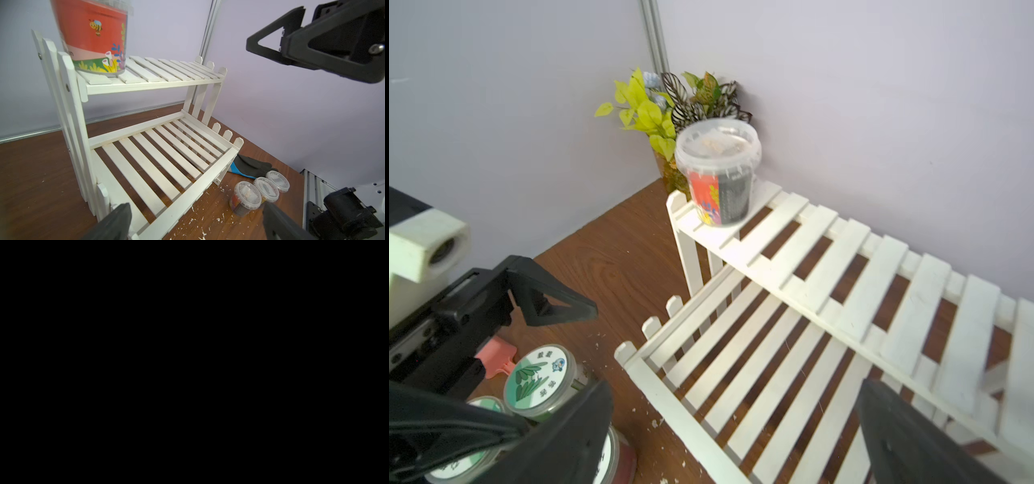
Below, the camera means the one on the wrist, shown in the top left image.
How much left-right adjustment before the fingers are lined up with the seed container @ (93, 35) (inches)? 3 in left
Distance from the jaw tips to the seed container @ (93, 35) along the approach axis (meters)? 0.08 m
